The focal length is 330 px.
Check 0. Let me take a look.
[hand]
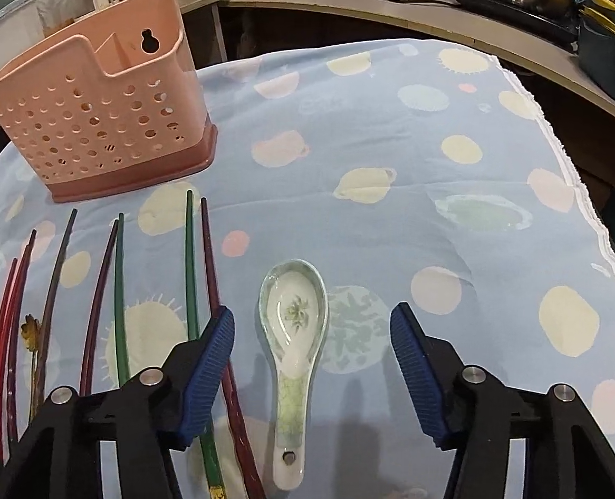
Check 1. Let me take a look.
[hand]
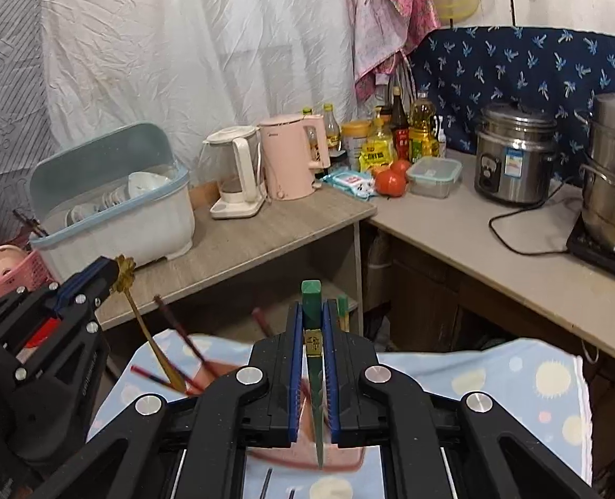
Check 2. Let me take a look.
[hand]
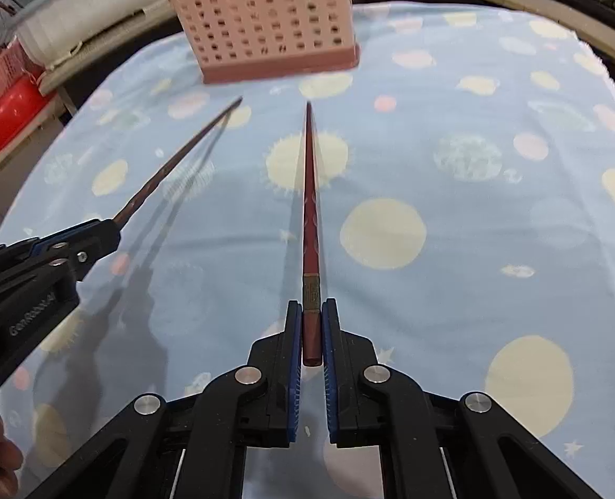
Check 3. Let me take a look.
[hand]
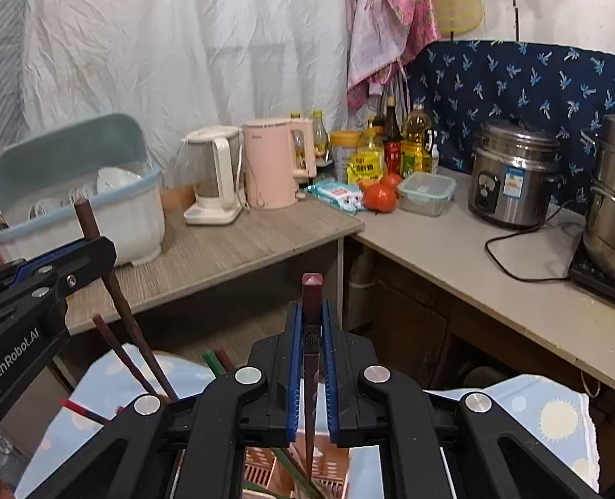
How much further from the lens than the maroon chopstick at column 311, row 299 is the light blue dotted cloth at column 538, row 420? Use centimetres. 19.1 centimetres
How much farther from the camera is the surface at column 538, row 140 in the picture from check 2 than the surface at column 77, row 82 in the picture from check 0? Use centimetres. 4.1 centimetres
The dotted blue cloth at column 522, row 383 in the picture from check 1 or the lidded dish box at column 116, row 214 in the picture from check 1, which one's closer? The dotted blue cloth
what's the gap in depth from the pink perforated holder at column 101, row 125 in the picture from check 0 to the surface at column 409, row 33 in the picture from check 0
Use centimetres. 25.2 centimetres
